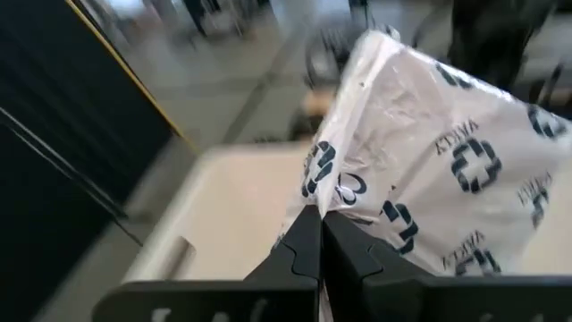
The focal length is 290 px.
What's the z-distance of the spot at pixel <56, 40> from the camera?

About 1.6 m

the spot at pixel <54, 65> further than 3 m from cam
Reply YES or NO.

NO

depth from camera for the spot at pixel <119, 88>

About 1.9 m

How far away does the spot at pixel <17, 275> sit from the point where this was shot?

About 1.4 m

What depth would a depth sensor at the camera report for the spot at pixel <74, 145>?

About 1.6 m

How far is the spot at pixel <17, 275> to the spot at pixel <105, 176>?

About 0.6 m

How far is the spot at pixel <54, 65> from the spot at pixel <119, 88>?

About 0.4 m

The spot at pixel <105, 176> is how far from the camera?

About 1.8 m

